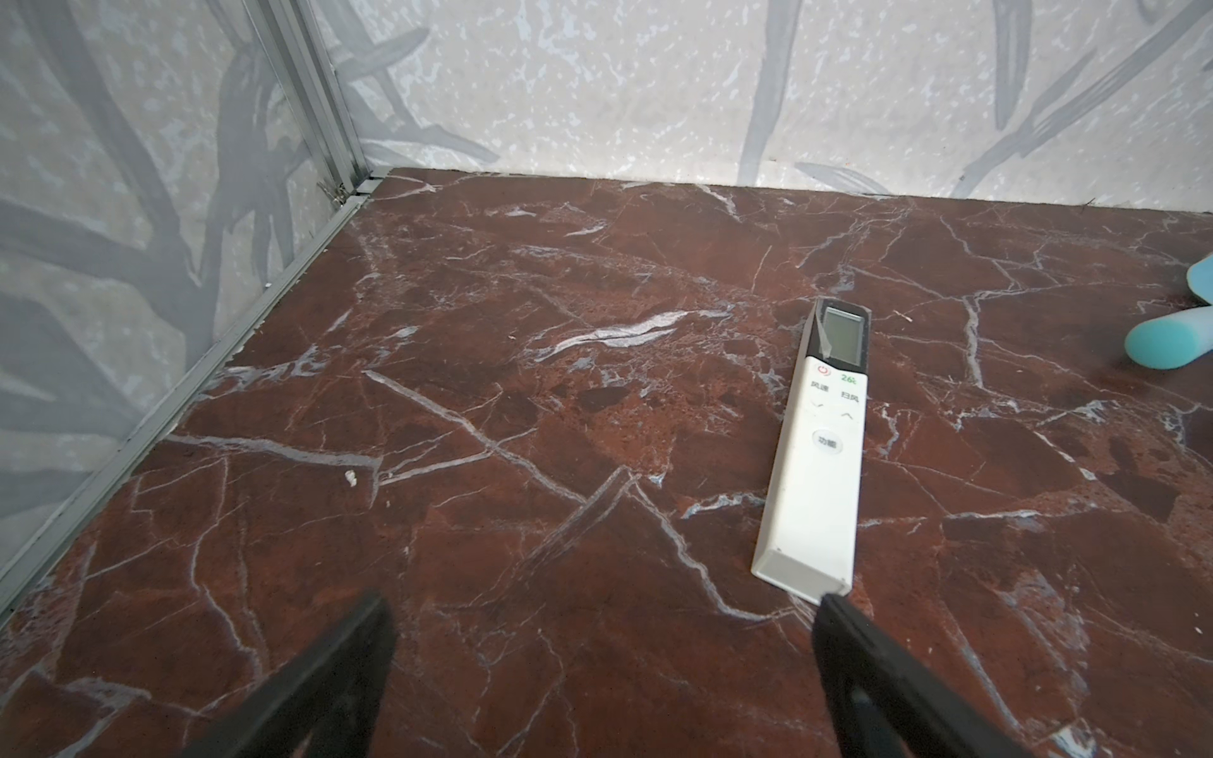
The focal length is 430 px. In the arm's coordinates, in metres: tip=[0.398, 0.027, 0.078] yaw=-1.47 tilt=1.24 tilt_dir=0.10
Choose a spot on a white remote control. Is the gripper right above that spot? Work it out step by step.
White remote control: pixel (810, 517)
Spot straight below the gripper: (599, 691)
Gap right in the image: about 0.079 m
Gap up in the image: about 0.045 m
Image right, in the arm's axes = (cos(yaw), sin(yaw)) = (cos(-1.47), sin(-1.47)) = (0.101, -0.995)
Image up, in the arm's axes = (-sin(yaw), cos(yaw)) = (0.995, 0.101)
Move = gap right * image right + gap up * image up = 0.079 * (0.101, -0.995) + 0.045 * (0.995, 0.101) = (0.053, -0.074) m
New position = tip + move = (0.398, 0.027) + (0.053, -0.074) = (0.451, -0.047) m
Length of the move = sqrt(0.053^2 + (-0.074)^2) = 0.091 m
Lined up (within 0.02 m)? 0.091 >= 0.02, so no
